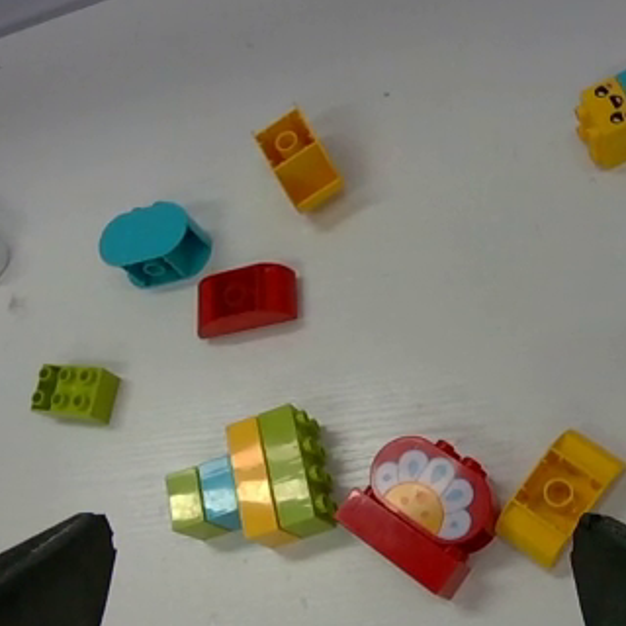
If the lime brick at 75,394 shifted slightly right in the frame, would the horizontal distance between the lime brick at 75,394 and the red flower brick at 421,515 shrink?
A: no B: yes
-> B
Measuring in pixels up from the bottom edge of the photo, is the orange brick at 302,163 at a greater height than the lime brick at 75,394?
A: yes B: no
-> A
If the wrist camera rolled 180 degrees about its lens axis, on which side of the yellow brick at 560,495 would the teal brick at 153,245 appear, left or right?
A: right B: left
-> A
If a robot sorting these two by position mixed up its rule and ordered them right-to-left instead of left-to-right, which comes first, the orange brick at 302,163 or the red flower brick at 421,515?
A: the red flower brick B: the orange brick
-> A
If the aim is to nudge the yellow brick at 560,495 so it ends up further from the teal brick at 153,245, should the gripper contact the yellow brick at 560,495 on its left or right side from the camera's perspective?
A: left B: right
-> A
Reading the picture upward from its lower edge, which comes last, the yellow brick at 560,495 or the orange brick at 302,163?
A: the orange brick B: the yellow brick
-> A
